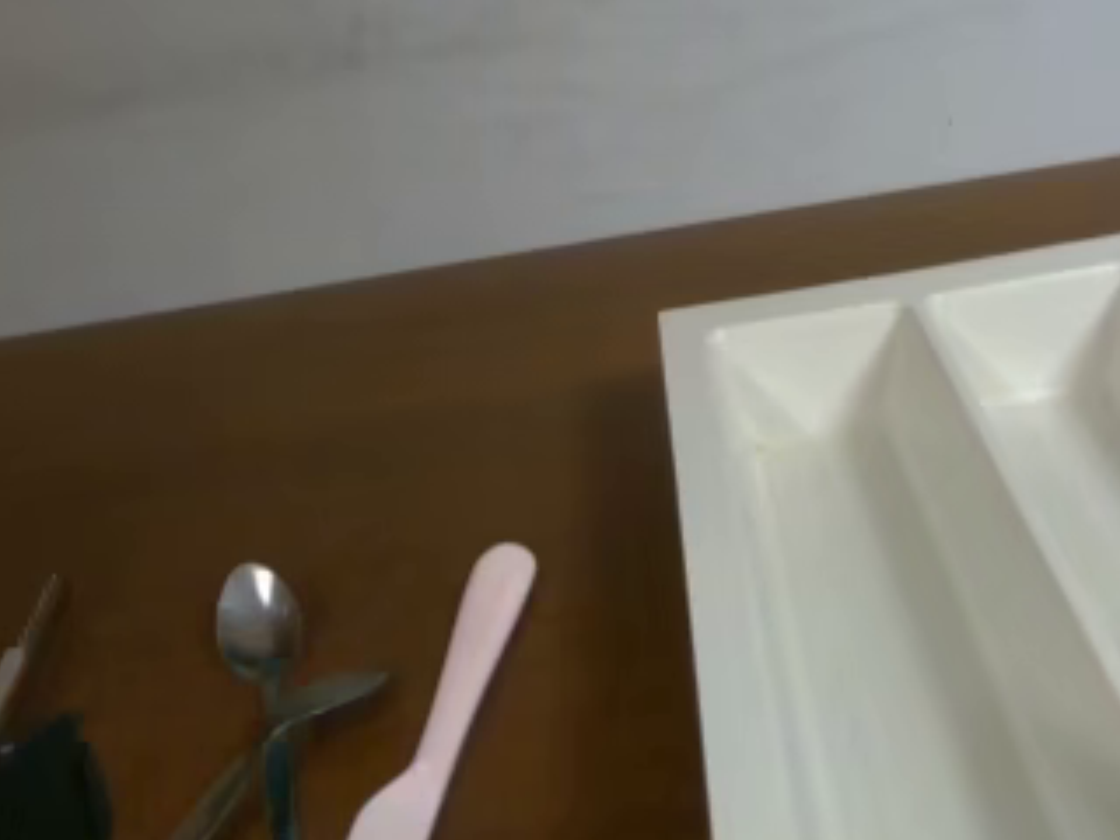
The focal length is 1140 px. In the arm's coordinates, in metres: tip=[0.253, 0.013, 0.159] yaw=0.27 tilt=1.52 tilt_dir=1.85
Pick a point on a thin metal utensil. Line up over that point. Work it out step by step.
Thin metal utensil: at (344, 691)
Where the gripper would land: below the picture
Error right in the picture ≈ -0.122 m
Error up in the picture ≈ 0.189 m
Picture right, in the arm's axes = (cos(yaw), sin(yaw)) = (cos(0.27), sin(0.27)) = (0.964, 0.267)
Picture up, in the arm's axes = (-sin(yaw), cos(yaw)) = (-0.267, 0.964)
Move = error right × picture right + error up × picture up = -0.122 × (0.964, 0.267) + 0.189 × (-0.267, 0.964) = (-0.168, 0.150) m
Goal = tip + move = (0.253, 0.013) + (-0.168, 0.150) = (0.085, 0.163) m
Distance to move = √((-0.168)² + 0.150²) = 0.225 m
Lined up already (within 0.02 m)? 0.225 ≥ 0.02, so no
